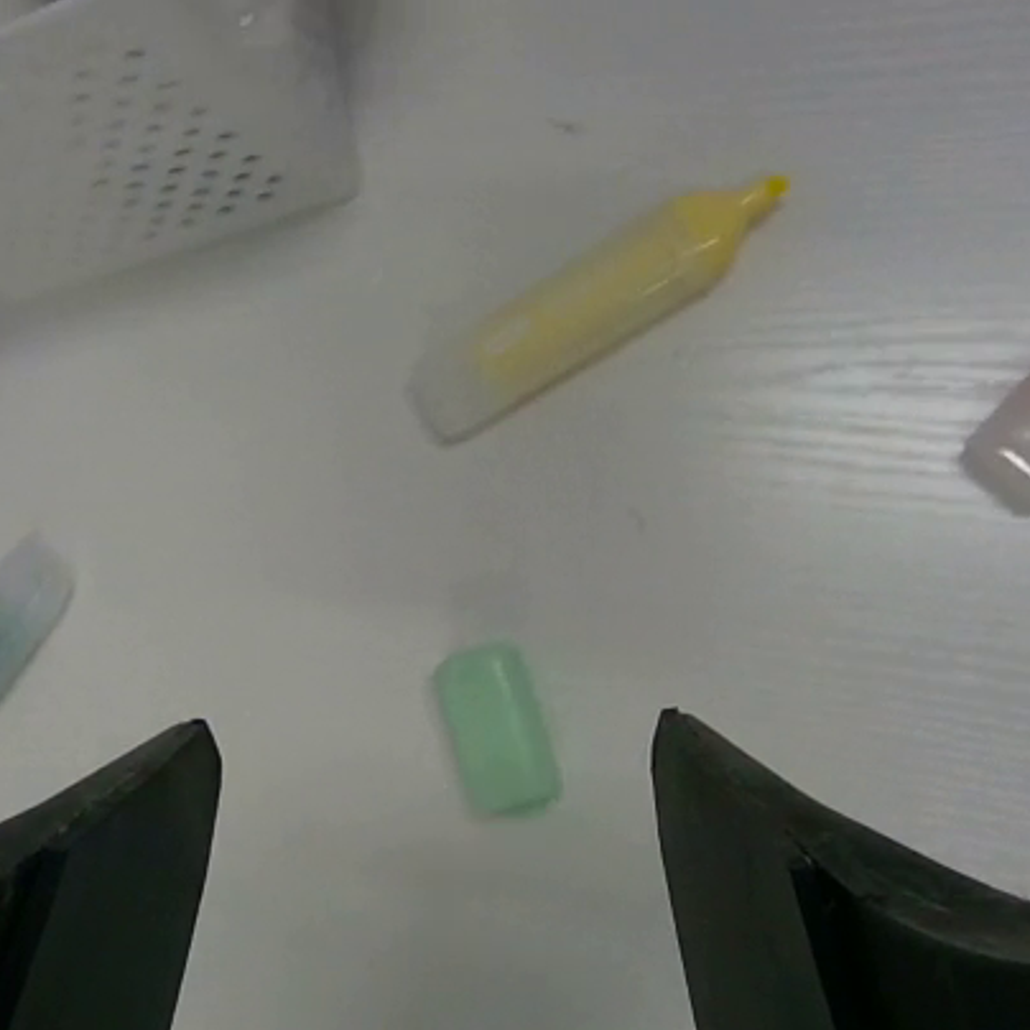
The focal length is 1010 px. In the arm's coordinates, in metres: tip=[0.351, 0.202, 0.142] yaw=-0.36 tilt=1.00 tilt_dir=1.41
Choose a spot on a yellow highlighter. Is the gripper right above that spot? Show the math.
Yellow highlighter: pixel (671, 258)
Spot straight below the gripper: (584, 727)
Error right in the picture ≈ 0.028 m
Error up in the picture ≈ 0.114 m
Picture right, in the arm's axes = (cos(yaw), sin(yaw)) = (cos(-0.36), sin(-0.36)) = (0.936, -0.352)
Picture up, in the arm's axes = (-sin(yaw), cos(yaw)) = (0.352, 0.936)
Move = error right · picture right + error up · picture up = 0.028 · (0.936, -0.352) + 0.114 · (0.352, 0.936) = (0.066, 0.097) m
Target = tip + move = (0.351, 0.202) + (0.066, 0.097) = (0.417, 0.299) m
Length of the move = √(0.066² + 0.097²) = 0.117 m
Lined up (within 0.02 m)? 0.117 ≥ 0.02, so no
